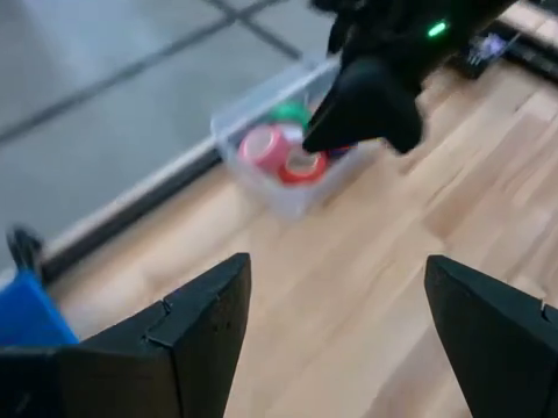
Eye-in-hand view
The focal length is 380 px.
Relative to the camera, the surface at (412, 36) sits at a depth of 10 inches.
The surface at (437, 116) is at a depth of 22 inches.
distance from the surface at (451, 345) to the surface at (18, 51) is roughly 95 inches
